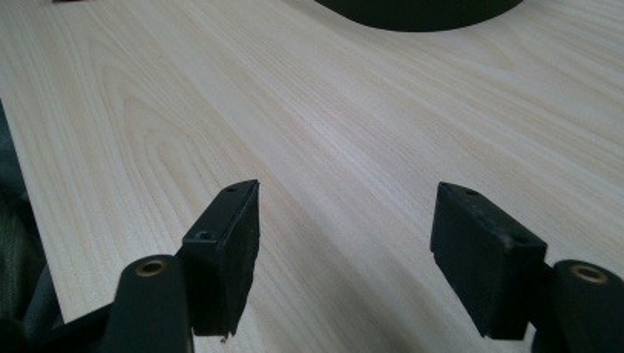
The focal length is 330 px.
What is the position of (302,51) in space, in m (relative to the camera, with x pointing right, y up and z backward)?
(-0.006, 0.076, -0.203)

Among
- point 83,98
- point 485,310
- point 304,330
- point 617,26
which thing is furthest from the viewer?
point 83,98

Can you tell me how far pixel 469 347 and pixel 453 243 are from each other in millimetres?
49

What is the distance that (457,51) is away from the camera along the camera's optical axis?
184 mm

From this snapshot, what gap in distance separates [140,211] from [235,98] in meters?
0.08

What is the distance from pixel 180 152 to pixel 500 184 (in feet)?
0.50

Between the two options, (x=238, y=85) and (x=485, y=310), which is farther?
(x=238, y=85)

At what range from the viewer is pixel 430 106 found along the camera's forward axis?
6.56 inches

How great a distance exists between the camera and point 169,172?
169 mm

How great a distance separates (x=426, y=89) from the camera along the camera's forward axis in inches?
6.79

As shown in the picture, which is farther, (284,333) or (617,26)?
(617,26)

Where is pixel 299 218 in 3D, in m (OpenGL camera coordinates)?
(-0.005, -0.018, -0.145)

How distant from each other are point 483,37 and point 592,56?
0.05m

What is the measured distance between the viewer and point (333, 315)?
122 millimetres

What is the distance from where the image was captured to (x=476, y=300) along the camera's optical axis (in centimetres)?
7.6

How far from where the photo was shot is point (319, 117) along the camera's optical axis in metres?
0.17

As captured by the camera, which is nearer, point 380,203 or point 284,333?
point 284,333

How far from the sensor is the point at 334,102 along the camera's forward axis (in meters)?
0.18

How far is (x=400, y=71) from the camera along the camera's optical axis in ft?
0.60

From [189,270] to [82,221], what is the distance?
127 millimetres

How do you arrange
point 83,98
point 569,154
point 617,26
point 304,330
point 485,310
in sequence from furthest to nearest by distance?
point 83,98 → point 617,26 → point 569,154 → point 304,330 → point 485,310

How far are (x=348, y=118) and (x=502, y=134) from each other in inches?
2.82

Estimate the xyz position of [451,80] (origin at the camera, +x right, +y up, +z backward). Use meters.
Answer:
(0.073, 0.050, -0.173)
